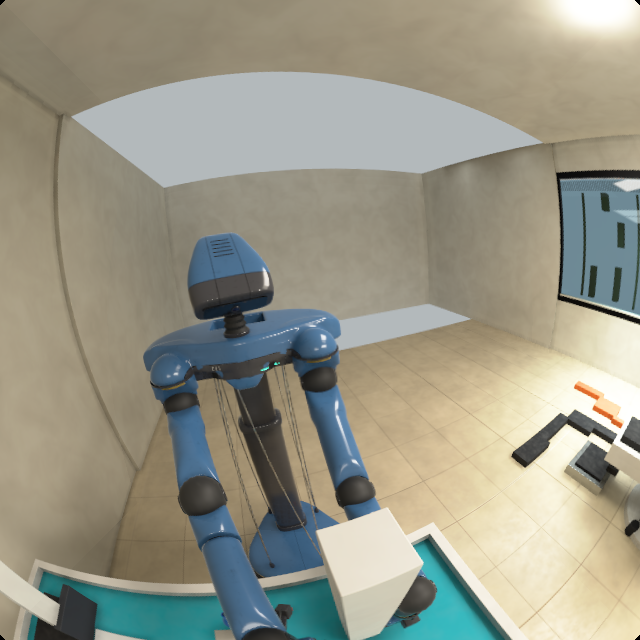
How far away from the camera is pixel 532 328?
11.523 ft

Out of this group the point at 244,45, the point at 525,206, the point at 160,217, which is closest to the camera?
the point at 244,45

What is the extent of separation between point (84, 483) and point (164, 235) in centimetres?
416.5

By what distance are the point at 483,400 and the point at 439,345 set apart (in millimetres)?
1582

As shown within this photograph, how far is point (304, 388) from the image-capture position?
0.787 metres

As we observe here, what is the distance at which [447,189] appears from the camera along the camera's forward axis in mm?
4793

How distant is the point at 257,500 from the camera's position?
1678mm

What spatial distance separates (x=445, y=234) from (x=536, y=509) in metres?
5.346

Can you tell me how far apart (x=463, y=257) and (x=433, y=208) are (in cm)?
139.8

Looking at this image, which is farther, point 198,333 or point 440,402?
point 440,402

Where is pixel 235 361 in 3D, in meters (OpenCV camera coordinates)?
(-0.230, 0.113, 0.706)

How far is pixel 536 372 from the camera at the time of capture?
8.931 feet

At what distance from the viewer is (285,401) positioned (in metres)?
3.006

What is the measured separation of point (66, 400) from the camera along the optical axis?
3.964 feet

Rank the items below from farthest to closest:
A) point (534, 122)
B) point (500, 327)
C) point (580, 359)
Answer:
1. point (500, 327)
2. point (580, 359)
3. point (534, 122)

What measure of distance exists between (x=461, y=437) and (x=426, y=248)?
494.1cm

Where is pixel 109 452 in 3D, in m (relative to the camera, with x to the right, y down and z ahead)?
(-1.718, 1.081, 1.548)

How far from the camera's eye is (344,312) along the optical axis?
5.772 metres

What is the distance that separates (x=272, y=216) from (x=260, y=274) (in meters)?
4.621

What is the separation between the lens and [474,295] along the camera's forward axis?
4.783 metres

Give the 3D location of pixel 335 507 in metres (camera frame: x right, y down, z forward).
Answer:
(0.109, 1.320, 1.588)

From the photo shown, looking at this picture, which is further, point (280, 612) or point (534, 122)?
point (534, 122)

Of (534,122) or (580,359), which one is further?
(580,359)
